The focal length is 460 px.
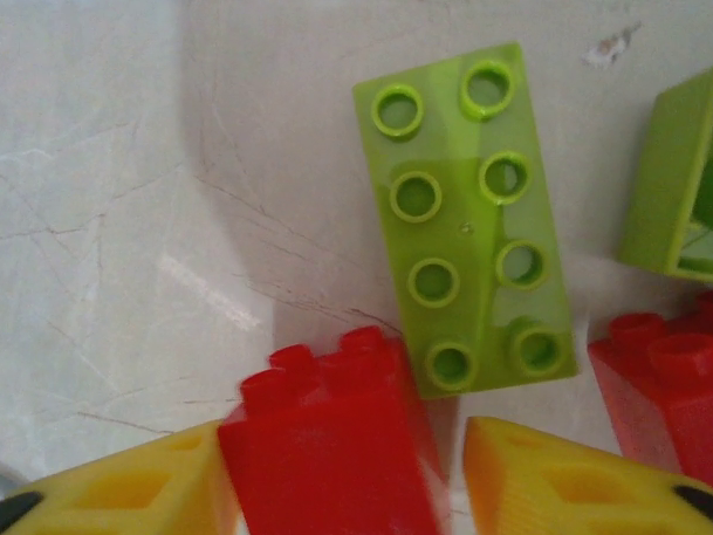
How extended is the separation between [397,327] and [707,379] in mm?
54

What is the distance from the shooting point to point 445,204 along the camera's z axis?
0.276ft

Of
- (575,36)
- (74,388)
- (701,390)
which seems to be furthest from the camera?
(74,388)

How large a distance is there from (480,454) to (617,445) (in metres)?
0.035

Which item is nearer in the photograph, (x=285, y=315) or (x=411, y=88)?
(x=411, y=88)

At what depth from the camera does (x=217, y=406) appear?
108 millimetres

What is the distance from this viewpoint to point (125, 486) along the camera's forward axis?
0.229 feet

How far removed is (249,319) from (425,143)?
5.5 cm

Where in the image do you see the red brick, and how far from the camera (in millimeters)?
[322, 407], 77 millimeters

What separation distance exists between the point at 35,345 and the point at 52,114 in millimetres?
57

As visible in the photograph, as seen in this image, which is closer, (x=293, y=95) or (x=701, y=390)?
(x=701, y=390)

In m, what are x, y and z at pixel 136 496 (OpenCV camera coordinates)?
(-0.034, 0.036, 0.071)

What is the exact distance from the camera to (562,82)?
0.091 meters

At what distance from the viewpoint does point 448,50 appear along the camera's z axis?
9.3cm

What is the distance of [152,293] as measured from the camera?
0.107m

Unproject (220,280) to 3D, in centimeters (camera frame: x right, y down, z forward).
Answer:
(-3.1, 0.3, 10.5)

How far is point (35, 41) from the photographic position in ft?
0.342

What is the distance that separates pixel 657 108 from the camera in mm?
85
